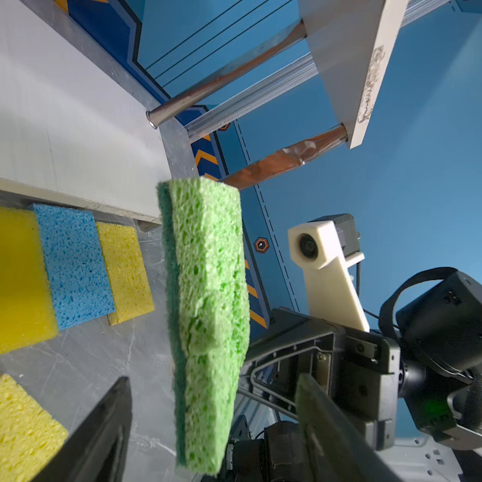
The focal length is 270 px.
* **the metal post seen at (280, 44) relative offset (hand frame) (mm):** right by 98, up by 144, forward by 395
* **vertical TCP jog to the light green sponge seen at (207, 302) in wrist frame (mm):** up by 17
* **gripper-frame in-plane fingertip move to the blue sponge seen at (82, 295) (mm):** left by 139, down by 94
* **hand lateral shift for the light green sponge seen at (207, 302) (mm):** left by 2
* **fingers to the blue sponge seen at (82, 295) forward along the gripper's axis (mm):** 172
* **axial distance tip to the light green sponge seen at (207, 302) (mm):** 24
